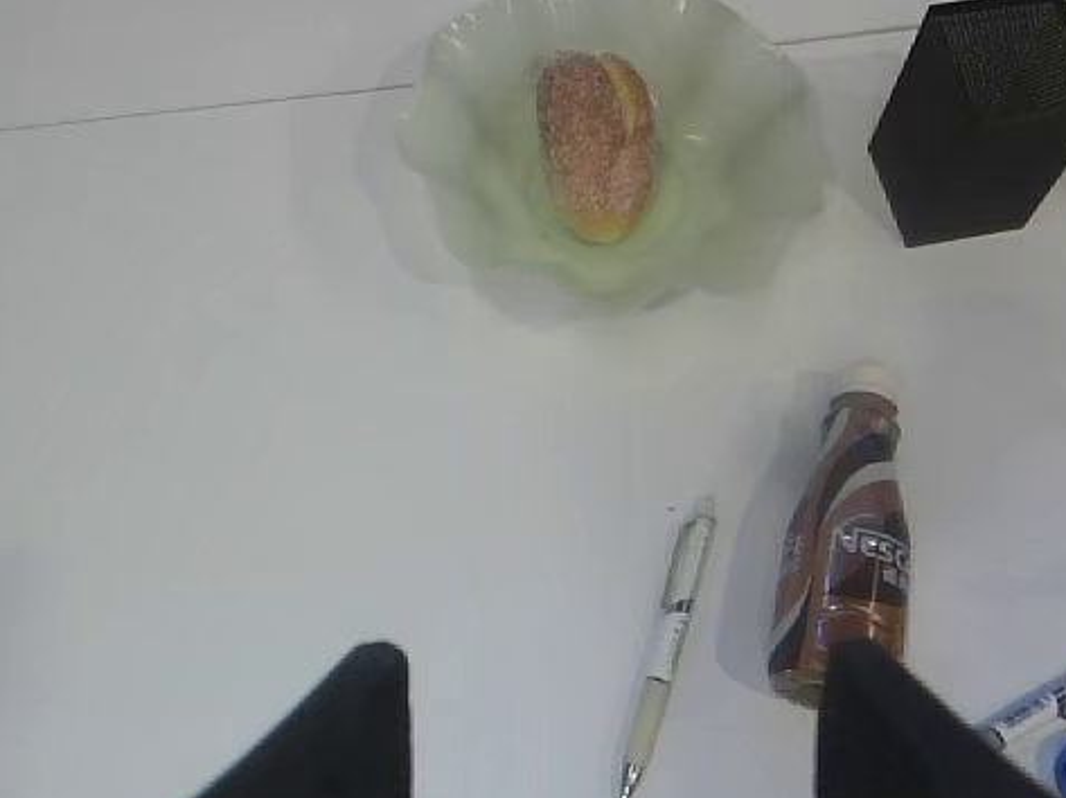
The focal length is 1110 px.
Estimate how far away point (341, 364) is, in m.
0.569
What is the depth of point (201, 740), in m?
0.490
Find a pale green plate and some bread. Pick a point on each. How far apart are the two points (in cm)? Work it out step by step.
Pale green plate: at (740, 154), depth ≈ 61.4 cm
Bread: at (596, 104), depth ≈ 56.5 cm
Difference in the image plane ≈ 8.1 cm
Depth difference = 61.4 - 56.5 = 4.9 cm
Distance = sqrt(difference in the image plane^2 + depth difference^2) = sqrt(8.1^2 + 4.9^2) = 9.5 cm
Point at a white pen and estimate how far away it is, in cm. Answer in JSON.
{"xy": [695, 537], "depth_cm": 53.3}
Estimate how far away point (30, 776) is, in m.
0.481
